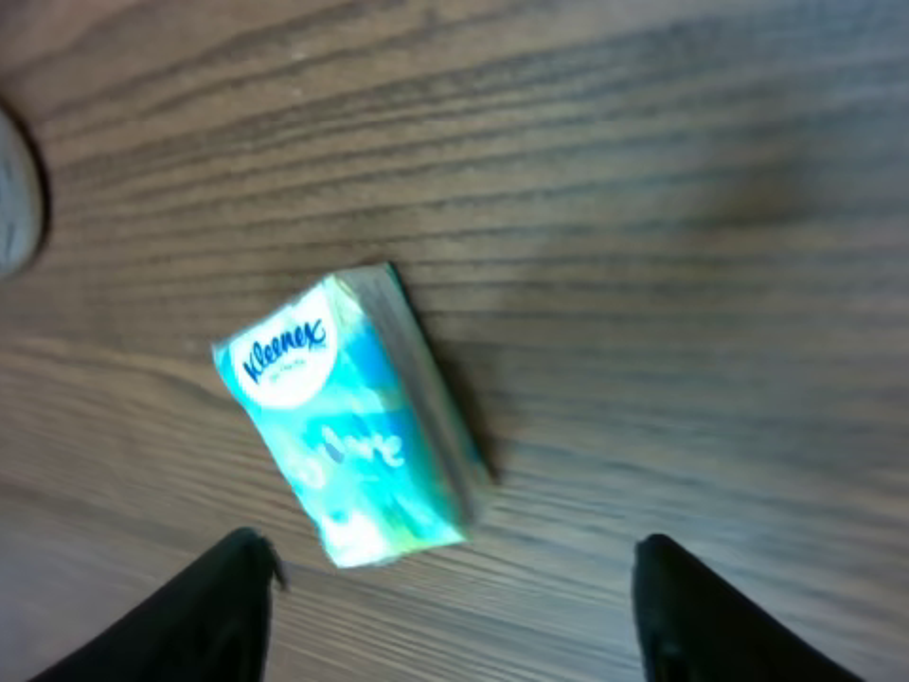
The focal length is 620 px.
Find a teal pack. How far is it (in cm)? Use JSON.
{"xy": [328, 370], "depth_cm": 14.9}
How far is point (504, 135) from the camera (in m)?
0.148
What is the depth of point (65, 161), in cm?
20.3
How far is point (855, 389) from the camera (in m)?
0.136
